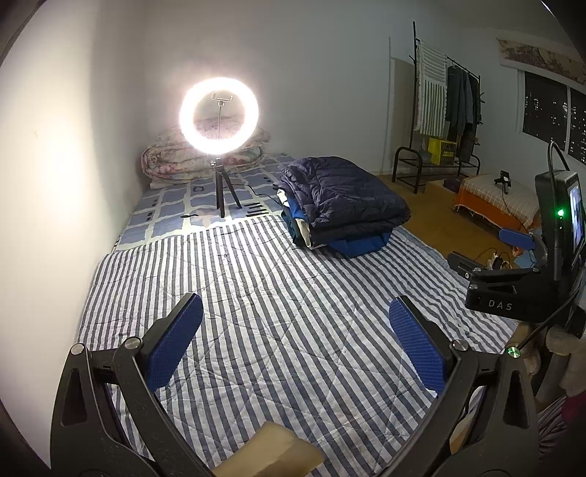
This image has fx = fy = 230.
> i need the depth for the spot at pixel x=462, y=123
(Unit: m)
The camera is 1.687m from the spot at pixel x=462, y=123.
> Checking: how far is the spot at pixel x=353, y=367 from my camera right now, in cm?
The depth is 32.1cm.
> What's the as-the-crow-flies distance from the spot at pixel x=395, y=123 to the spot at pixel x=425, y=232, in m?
Around 1.506m, point to point.
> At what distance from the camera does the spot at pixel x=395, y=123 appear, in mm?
It's about 2169mm away.
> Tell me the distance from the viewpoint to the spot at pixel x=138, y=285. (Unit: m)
The spot at pixel x=138, y=285 sits about 0.466m away.
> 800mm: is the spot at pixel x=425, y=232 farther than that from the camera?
yes
